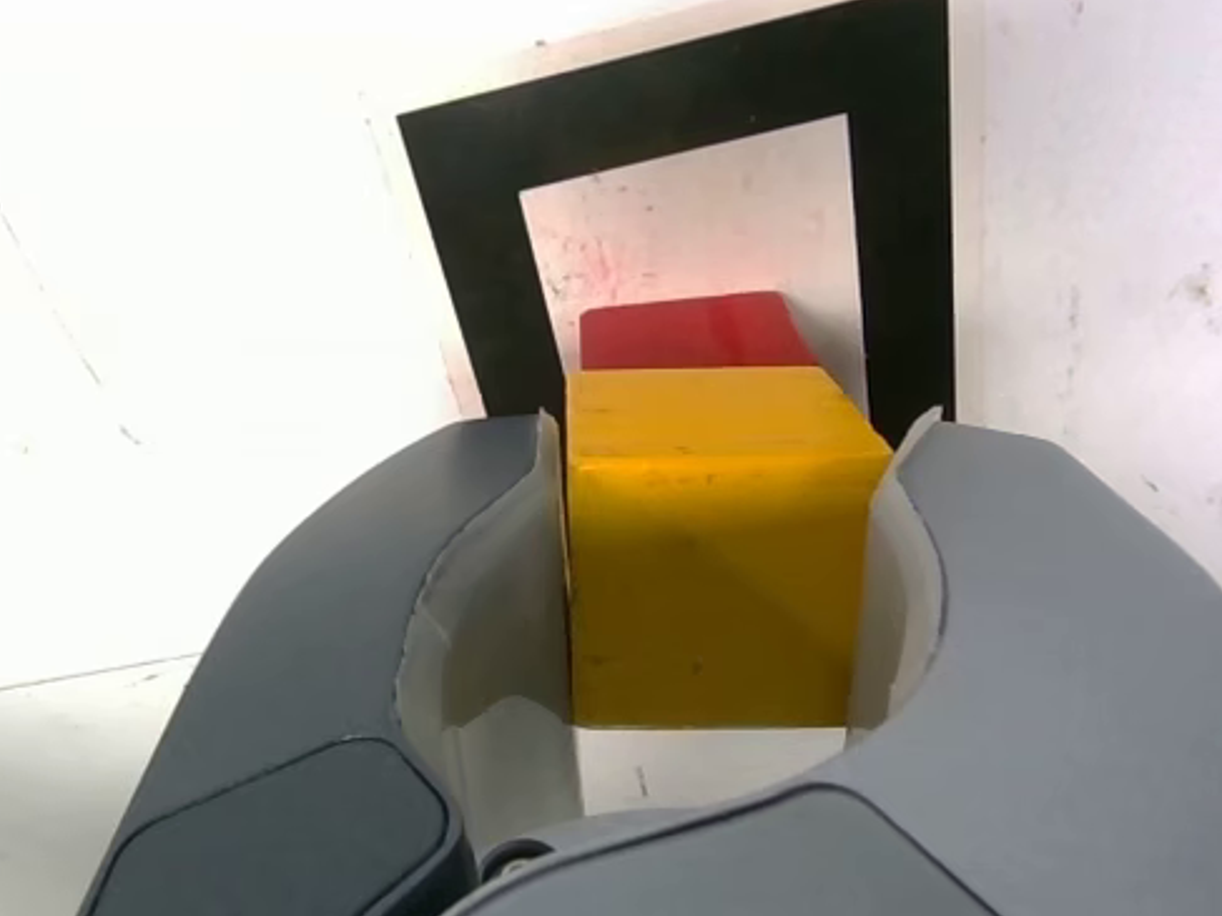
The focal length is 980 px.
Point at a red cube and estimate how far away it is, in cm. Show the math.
Location: (693, 332)
Edges: (579, 334), (798, 328)
Size in the image = √((798 - 579)² + (334 - 328)²) = 219 px
Physical size ≈ 4.0 cm
Distance = focal length × physical size / size in the image = 980 × 4.0 / 219 = 17.9 cm
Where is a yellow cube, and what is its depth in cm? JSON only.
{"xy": [718, 560], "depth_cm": 10.9}
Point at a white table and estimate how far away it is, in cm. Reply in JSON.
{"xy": [136, 242], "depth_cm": 18.8}
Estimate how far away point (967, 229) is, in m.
0.19
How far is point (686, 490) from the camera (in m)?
0.11
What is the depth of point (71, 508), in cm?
22.1
